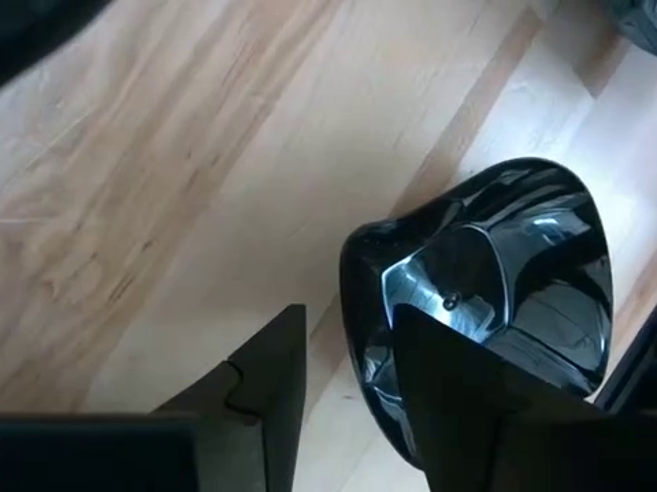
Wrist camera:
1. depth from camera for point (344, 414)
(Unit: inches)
5.5in
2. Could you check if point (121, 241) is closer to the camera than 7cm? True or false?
False
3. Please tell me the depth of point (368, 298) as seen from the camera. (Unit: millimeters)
102mm
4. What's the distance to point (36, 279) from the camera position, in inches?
3.7in
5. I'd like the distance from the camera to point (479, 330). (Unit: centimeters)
11.9cm
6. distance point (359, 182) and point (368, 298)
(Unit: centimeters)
3.5cm
